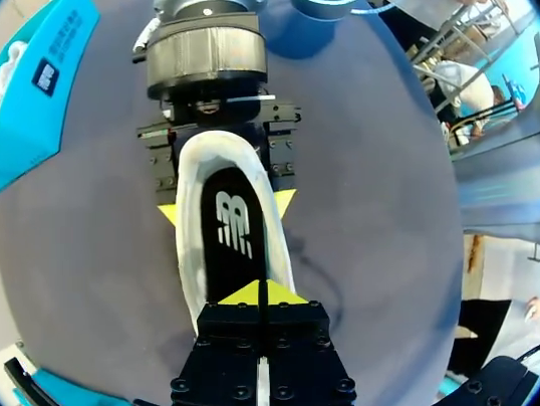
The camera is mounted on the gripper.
**Question:** For this image, determine the depth of the point at <267, 99>. In millimeters, please. No need to be exact. Write numbers in words.
**Answer:** one hundred forty-five millimetres

**Question:** Estimate depth: the point at <307, 158>. In millimeters, please. No need to be exact. Write numbers in words.
**Answer:** two hundred thirty-nine millimetres

**Question:** The point at <260, 268> vs the point at <240, 45>, which is nearer the lens?
**Answer:** the point at <240, 45>

